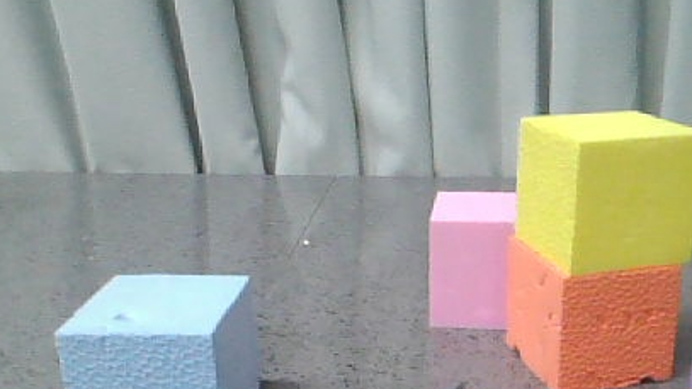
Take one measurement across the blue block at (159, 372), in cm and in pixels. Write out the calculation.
Actual size ~ 8.4 cm
Edges: (62, 372), (259, 372)
Apparent size = 259 - 62 = 197 px
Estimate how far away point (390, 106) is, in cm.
75.9
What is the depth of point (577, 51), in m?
0.722
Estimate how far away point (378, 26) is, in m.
0.738
